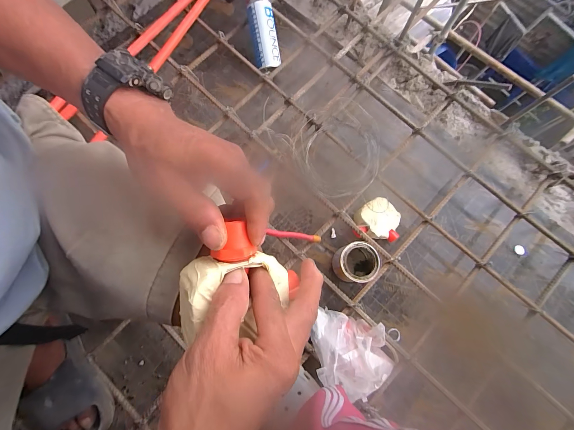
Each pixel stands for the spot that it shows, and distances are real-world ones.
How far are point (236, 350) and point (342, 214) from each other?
0.484m

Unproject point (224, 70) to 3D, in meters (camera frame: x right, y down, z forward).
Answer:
(-0.178, -0.411, 0.774)

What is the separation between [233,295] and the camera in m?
0.193

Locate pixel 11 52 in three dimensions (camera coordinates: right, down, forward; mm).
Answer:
(-221, -130, 218)

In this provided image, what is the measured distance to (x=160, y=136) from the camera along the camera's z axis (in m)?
0.208

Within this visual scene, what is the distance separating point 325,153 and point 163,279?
0.594 metres

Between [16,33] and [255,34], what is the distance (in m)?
0.638

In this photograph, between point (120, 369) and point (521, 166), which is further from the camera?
point (521, 166)

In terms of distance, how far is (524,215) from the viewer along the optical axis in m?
0.608

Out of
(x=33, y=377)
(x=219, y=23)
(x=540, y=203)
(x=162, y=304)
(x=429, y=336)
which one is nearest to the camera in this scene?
(x=162, y=304)

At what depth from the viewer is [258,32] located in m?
0.707

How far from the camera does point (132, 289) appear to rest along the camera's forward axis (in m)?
0.262

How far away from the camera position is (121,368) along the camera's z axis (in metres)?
0.594

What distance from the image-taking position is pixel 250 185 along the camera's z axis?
0.670 feet

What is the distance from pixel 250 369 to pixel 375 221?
1.723 feet

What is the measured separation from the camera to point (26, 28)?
0.686ft

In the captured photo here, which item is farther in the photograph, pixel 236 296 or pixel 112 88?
pixel 112 88

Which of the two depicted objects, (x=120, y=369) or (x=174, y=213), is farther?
(x=120, y=369)

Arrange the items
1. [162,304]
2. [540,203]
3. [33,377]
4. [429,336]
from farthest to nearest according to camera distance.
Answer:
1. [540,203]
2. [429,336]
3. [33,377]
4. [162,304]

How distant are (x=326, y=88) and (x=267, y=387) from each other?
0.787 m

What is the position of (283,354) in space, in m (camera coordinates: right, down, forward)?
(-0.002, 0.091, 0.178)

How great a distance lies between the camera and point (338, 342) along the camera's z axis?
537mm

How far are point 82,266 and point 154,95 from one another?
185 millimetres
